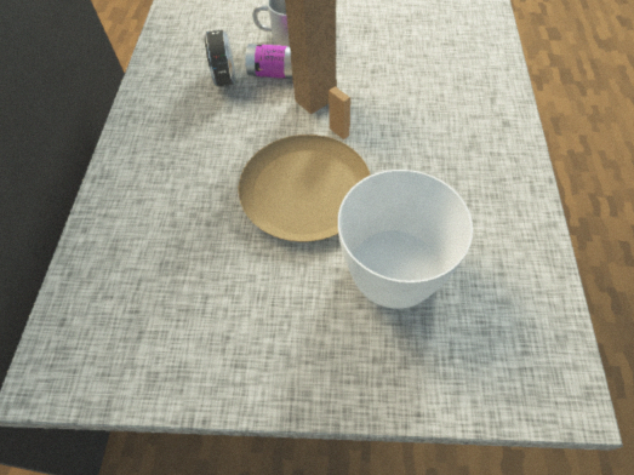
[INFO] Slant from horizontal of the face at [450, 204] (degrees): 85°
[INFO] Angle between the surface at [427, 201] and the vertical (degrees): 8°
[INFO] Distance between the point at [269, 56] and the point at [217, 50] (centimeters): 8.4 cm
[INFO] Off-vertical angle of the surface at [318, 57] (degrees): 0°
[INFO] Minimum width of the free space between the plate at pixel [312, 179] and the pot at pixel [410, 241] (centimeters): 1.9 cm
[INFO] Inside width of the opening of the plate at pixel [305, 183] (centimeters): 18.6 cm
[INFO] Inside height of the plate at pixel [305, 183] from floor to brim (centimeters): 1.5 cm
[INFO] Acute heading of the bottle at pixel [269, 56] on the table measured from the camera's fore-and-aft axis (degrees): 79°
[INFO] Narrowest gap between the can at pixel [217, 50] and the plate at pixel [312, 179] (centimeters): 14.0 cm
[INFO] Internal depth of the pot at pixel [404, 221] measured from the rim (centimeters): 10.7 cm
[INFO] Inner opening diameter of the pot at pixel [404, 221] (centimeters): 14.5 cm
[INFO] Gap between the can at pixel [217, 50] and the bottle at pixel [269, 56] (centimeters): 2.0 cm
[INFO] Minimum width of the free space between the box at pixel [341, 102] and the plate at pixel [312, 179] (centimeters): 1.8 cm
